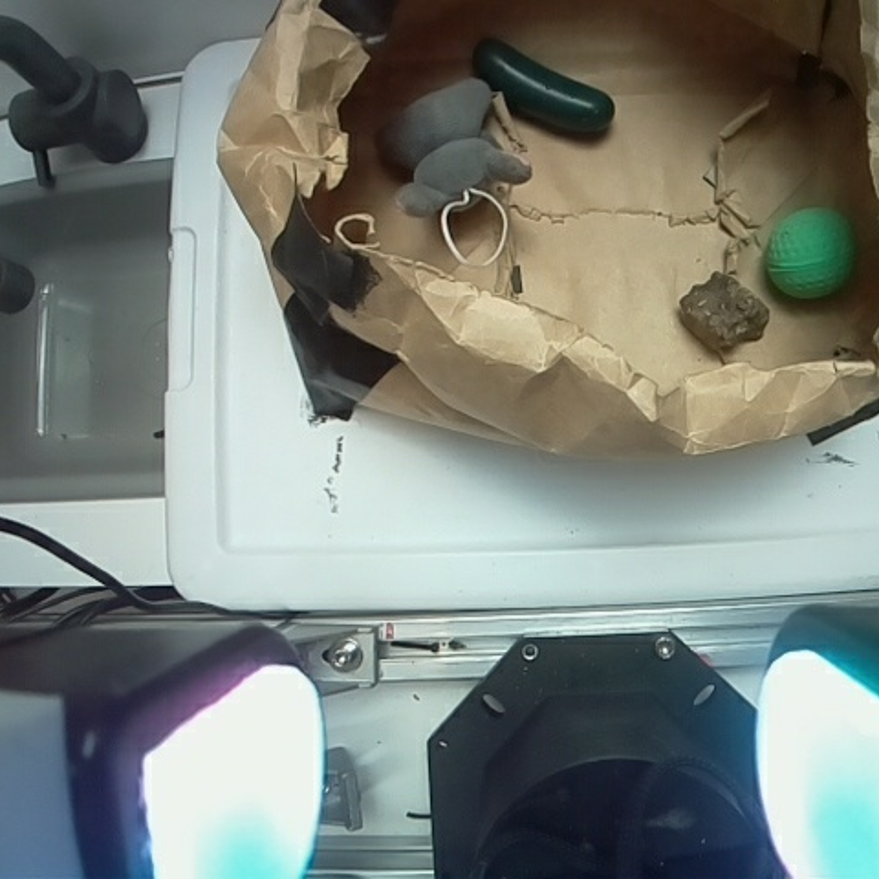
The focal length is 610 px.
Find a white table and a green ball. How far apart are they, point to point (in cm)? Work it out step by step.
White table: at (585, 504), depth ≈ 28.8 cm
Green ball: at (812, 255), depth ≈ 26.5 cm
Gap across the image ≈ 15.1 cm
Depth gap = 28.8 − 26.5 = 2.3 cm
Total distance = √(gap across the image² + depth gap²) = √(15.1² + 2.3²) = 15.3 cm
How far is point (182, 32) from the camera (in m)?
0.298
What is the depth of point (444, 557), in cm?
28.7
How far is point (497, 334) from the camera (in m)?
0.187
